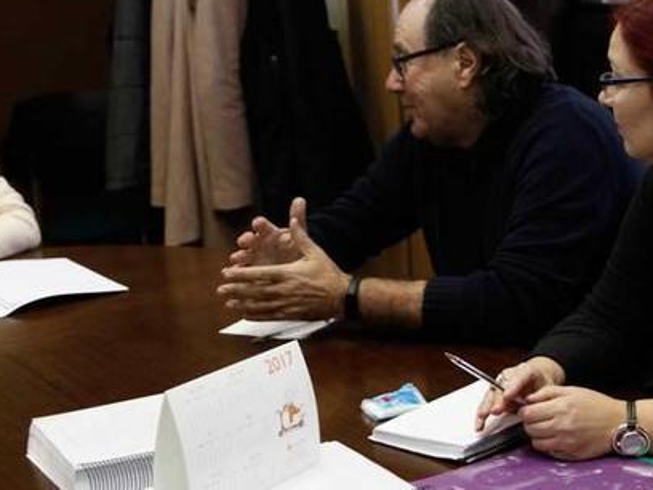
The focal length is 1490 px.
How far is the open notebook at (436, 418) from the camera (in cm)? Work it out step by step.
Edges: (369, 438), (488, 386)
Physical size across the line of sight: about 15.2 cm
Size in the image = sqrt((488 - 369)^2 + (438 - 386)^2) = 130 px
Distance = focal length * physical size / size in the image = 1490 * 15.2 / 130 = 174.2 cm
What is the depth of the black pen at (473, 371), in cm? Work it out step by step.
Edges: (444, 354), (503, 389)
Physical size across the line of sight: about 8.6 cm
Size in the image = sqrt((503 - 444)^2 + (389 - 354)^2) = 69 px
Distance = focal length * physical size / size in the image = 1490 * 8.6 / 69 = 185.7 cm
